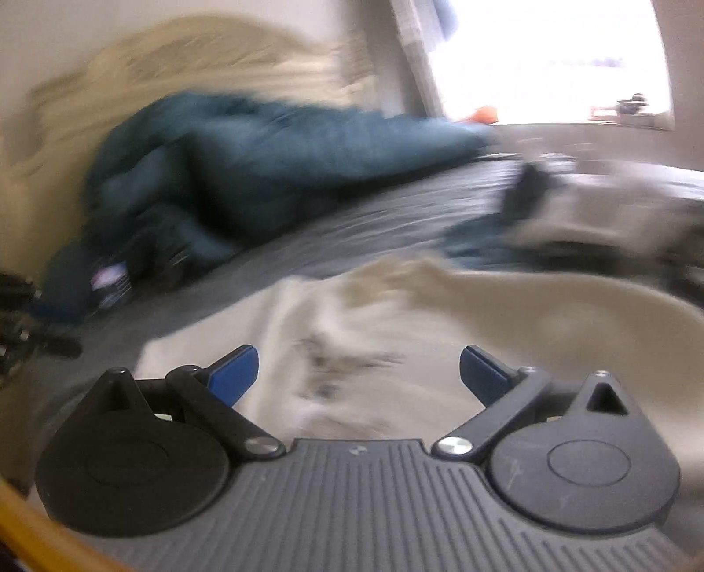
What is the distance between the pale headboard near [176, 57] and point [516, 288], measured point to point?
133.7 centimeters

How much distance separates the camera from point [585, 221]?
24.5 centimeters

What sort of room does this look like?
It looks like a bedroom.

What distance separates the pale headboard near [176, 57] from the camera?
89.6 centimeters

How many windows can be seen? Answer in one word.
One

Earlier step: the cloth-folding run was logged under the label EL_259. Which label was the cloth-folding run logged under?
EL_259

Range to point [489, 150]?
126.0 centimeters

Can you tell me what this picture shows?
A two-fingered gripper with blue pads faces a cream-coloured cloth on an untidy bed, with a bunched-up blue cover and a bright window behind.

